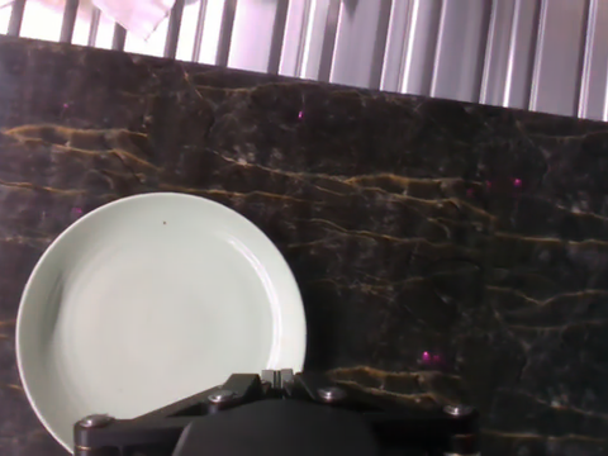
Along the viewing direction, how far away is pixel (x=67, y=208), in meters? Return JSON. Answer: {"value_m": 0.426}
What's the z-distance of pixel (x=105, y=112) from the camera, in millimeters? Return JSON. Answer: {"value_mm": 432}
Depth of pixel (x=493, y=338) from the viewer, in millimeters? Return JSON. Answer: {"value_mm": 440}
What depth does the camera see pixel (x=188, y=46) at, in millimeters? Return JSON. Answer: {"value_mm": 439}
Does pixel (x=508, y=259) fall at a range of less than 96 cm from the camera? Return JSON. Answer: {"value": true}
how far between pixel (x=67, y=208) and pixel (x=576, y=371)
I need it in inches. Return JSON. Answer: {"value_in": 15.9}
